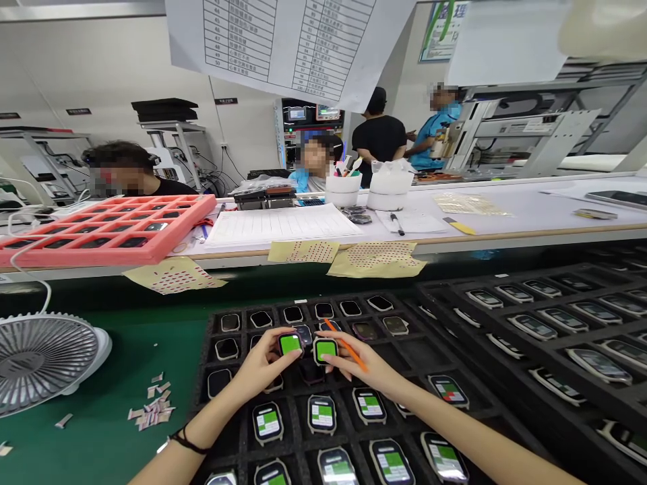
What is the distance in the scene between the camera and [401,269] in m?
0.47

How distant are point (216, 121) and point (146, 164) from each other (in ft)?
7.84

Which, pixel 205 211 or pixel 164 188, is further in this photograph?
pixel 164 188

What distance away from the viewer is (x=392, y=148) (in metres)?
1.93

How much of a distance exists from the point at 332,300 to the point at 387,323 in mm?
124

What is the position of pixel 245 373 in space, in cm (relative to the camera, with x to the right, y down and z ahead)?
(-10.8, 24.0, 27.9)

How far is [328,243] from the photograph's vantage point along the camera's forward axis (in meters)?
0.39

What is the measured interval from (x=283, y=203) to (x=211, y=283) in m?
0.39

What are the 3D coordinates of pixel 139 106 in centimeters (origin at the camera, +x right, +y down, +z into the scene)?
(-148.1, -147.2, 149.4)

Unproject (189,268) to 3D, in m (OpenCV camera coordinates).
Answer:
(-0.248, 0.065, 0.359)

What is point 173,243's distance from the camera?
35.7cm

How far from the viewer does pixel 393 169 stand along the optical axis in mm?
511

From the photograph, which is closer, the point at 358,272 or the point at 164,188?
the point at 358,272

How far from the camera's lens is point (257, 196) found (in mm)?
547

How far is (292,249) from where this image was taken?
0.37m

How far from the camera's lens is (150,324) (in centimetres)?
44.9

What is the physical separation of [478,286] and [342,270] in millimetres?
286

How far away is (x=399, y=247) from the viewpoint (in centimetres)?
42.6

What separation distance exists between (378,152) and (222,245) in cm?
192.8

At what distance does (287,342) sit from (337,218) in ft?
1.10
